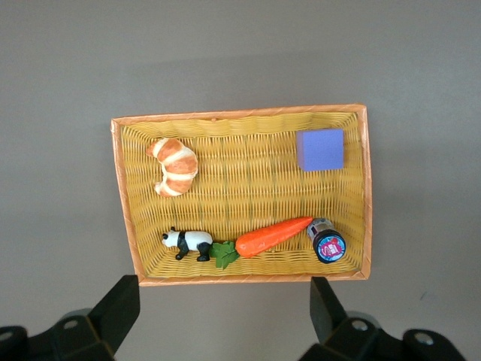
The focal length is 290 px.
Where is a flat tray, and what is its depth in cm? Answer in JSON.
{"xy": [248, 181], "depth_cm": 51.9}
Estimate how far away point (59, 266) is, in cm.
56.5
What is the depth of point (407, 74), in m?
0.484
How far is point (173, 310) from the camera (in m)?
0.575
